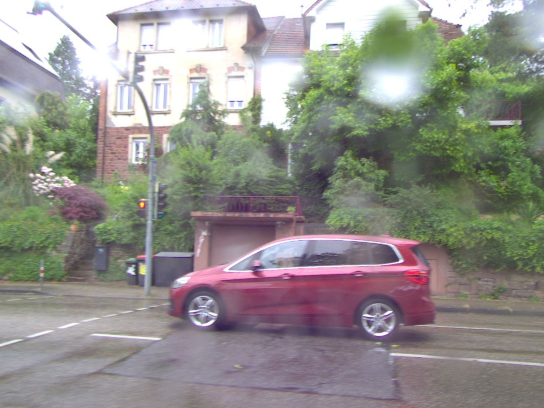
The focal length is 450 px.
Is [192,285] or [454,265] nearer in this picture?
[192,285]

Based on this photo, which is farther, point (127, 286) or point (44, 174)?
point (44, 174)

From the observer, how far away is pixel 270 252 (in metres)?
7.93

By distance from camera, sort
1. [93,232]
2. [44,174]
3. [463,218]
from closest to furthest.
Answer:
1. [463,218]
2. [93,232]
3. [44,174]

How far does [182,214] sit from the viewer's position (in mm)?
17356

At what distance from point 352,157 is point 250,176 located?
404cm

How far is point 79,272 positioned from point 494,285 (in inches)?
566

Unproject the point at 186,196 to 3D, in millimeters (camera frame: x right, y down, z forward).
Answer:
(-3063, -264, 16296)

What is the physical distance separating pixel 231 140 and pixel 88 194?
6157 millimetres

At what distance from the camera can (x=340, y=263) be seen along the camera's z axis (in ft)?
23.0

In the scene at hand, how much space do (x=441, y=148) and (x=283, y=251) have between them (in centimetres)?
1099

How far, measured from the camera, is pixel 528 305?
39.0 feet

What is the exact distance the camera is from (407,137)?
16579 millimetres

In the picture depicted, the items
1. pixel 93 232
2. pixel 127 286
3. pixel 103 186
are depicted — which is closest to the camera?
pixel 127 286

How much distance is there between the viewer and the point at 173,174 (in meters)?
15.9

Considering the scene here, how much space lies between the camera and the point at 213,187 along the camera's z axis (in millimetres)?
16516

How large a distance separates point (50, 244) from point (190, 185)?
595 cm

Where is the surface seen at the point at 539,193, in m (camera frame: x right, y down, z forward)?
(10.26, -0.36, 17.61)

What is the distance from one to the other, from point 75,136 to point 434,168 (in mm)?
19781

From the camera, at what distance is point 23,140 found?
21.3 meters

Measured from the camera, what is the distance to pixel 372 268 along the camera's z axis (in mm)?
6886

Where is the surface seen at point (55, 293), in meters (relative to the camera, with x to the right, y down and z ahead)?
(-8.06, 3.19, 16.59)

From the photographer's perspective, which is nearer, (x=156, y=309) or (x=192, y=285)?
(x=192, y=285)
